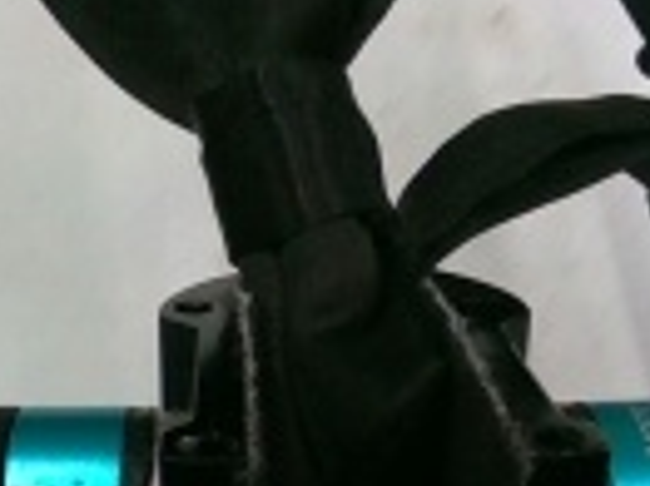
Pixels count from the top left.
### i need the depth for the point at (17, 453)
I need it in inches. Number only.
3.2

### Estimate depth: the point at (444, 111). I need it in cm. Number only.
24.7

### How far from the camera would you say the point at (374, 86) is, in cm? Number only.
24.8

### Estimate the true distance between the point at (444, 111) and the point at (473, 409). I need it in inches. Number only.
6.5

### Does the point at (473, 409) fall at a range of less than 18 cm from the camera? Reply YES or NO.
YES

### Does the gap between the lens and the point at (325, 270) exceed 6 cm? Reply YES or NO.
YES

